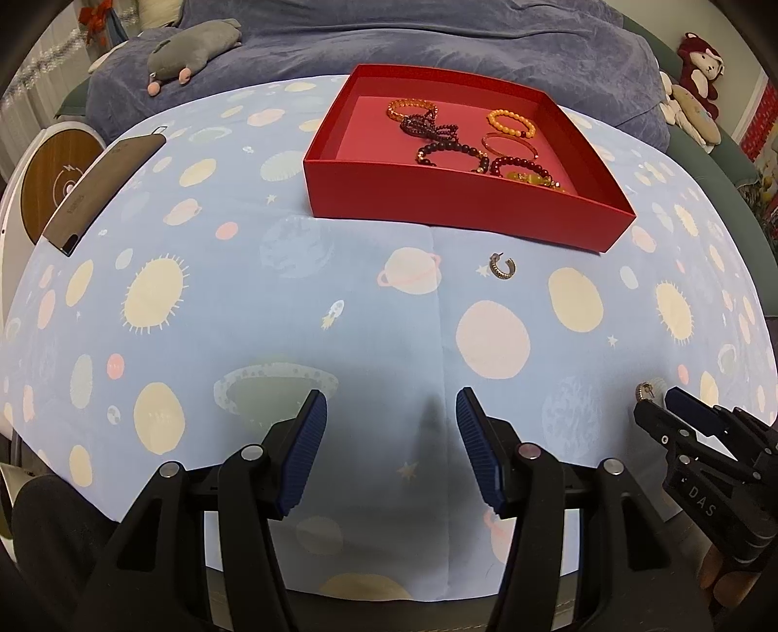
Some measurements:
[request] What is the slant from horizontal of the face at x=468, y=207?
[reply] 89 deg.
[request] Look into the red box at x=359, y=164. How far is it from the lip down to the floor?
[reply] 50 millimetres.
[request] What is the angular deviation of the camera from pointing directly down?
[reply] 26 deg.
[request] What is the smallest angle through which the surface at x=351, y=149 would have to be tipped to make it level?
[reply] 2 deg.
